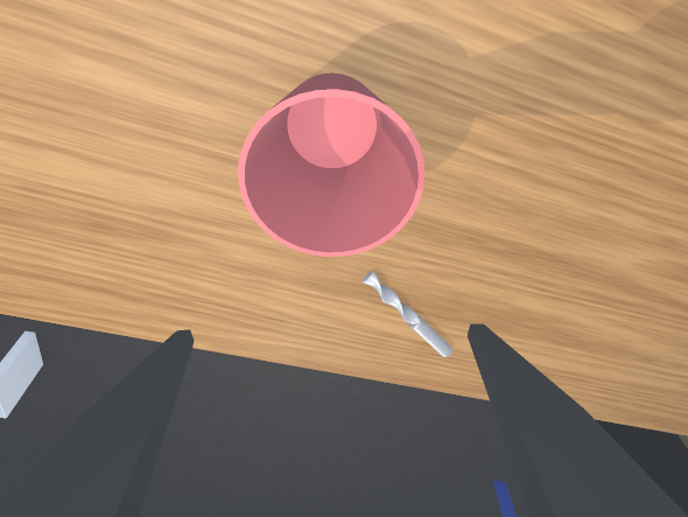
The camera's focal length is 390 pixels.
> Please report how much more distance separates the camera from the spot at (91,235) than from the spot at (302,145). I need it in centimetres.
4.6 cm
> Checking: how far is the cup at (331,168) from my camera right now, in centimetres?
25.4 cm
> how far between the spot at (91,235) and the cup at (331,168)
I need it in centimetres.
19.2 cm
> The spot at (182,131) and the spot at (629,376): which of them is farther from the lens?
the spot at (629,376)
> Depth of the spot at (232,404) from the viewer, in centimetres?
198.1 cm
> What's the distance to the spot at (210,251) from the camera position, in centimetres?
30.2 cm
